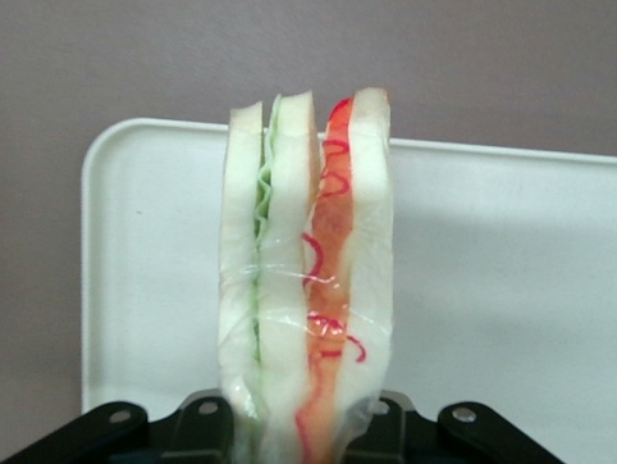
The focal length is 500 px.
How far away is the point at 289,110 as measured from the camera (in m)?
0.14

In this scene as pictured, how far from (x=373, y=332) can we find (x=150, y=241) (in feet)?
0.64

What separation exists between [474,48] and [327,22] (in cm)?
7.8

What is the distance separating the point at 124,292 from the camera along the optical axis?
0.947 feet

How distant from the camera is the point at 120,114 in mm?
273

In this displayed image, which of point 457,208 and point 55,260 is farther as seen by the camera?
point 55,260

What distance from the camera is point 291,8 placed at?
0.833 feet

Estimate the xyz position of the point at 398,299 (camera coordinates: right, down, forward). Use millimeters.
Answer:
(50, 37, 275)

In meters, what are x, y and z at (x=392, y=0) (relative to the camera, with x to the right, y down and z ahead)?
(0.043, -0.119, 0.248)

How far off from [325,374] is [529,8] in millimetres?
224

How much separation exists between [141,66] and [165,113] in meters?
0.03

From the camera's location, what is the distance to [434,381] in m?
0.28

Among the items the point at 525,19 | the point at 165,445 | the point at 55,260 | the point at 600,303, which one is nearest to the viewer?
the point at 165,445

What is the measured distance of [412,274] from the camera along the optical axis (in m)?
0.27

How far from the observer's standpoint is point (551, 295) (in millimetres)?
267

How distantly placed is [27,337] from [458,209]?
257 millimetres

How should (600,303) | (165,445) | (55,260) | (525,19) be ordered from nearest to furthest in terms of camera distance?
(165,445) < (525,19) < (600,303) < (55,260)

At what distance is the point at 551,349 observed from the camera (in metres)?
0.27

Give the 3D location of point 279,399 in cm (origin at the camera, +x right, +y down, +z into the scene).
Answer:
(-0.6, 3.8, 11.4)

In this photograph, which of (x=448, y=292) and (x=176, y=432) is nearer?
(x=176, y=432)

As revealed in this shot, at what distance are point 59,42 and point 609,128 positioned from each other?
0.30 m

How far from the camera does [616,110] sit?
0.25 metres

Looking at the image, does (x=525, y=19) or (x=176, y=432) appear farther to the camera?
(x=525, y=19)
